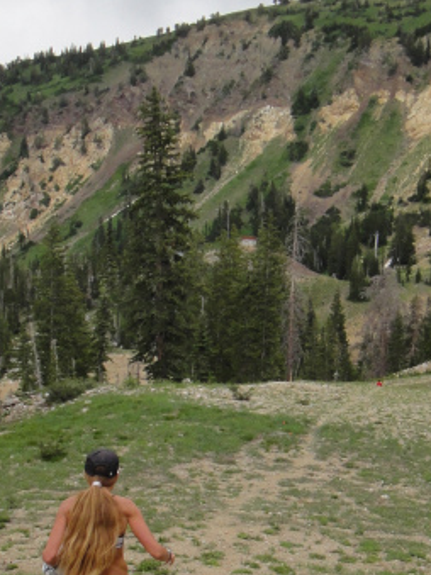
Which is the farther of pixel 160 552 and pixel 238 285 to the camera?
pixel 238 285

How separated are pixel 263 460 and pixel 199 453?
8.05 feet

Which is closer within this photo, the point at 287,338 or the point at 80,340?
the point at 287,338

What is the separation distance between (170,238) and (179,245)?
0.67 meters

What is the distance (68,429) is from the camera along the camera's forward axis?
25.6 meters

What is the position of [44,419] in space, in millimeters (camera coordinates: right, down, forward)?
(-6943, 5512, 27587)

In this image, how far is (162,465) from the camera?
22.4m

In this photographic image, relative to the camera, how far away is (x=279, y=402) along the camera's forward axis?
109 ft

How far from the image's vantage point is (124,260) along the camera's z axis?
42471 mm

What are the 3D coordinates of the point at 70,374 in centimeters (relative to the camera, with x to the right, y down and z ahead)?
(-1625, 1005, 7645)

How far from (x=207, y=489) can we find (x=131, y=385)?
556 inches

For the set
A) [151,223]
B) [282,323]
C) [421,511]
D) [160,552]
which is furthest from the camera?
[282,323]

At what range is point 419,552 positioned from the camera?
50.6ft

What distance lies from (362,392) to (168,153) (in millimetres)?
18684

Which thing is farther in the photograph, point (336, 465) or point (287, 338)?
point (287, 338)

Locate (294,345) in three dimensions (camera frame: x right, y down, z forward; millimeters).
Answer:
(7851, 5901, 66053)

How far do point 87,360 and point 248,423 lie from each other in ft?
167

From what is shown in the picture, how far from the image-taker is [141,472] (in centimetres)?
2142

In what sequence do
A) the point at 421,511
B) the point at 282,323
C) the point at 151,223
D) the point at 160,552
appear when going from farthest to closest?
the point at 282,323
the point at 151,223
the point at 421,511
the point at 160,552

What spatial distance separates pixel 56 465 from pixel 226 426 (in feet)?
27.6

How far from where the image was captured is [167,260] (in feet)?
133

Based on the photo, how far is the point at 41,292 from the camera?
7758cm

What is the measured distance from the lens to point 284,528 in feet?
55.7
